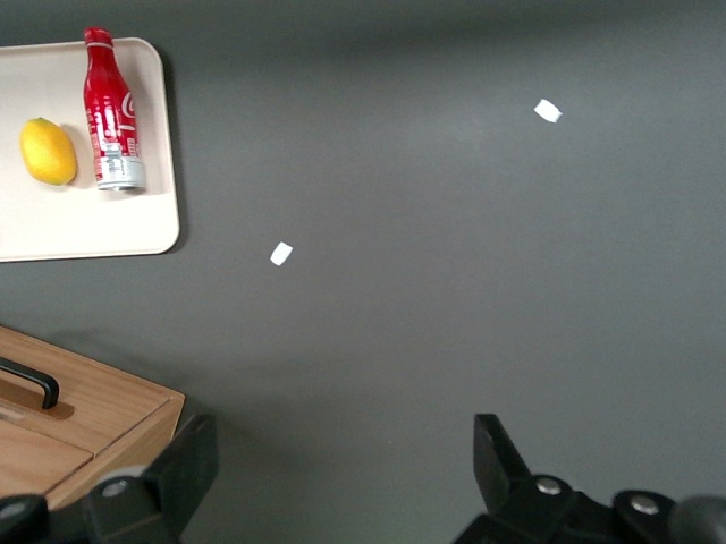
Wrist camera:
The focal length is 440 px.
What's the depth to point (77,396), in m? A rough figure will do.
0.51m
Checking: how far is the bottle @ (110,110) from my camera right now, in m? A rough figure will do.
0.51m
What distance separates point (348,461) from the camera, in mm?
601mm
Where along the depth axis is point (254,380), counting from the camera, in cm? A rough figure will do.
59cm
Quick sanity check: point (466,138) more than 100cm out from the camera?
No
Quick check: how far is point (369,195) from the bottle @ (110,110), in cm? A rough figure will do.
32cm
